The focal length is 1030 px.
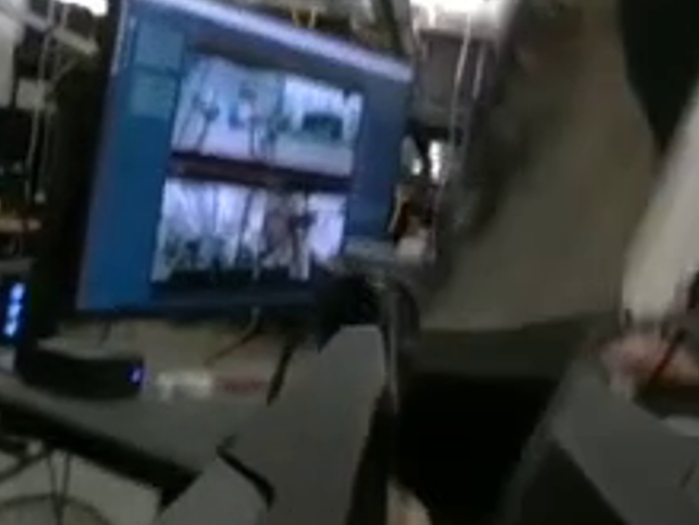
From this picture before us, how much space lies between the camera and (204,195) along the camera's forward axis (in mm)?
1343

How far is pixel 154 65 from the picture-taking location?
3.980 feet

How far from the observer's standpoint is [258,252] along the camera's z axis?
1.465 m

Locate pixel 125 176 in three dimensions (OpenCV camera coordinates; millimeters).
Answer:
(-265, -102, 1209)

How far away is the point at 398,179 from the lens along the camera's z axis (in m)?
1.768

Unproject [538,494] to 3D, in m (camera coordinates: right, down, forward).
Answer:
(0.015, 0.019, 0.086)

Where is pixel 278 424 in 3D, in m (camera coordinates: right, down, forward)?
(-0.006, 0.013, 0.083)

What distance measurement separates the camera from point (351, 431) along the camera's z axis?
0.267 feet

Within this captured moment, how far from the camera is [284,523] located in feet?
0.220

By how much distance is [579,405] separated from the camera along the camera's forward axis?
0.086 m

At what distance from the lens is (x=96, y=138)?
1166 millimetres

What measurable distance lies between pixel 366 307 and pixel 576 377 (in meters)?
0.450

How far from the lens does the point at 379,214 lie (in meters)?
1.735
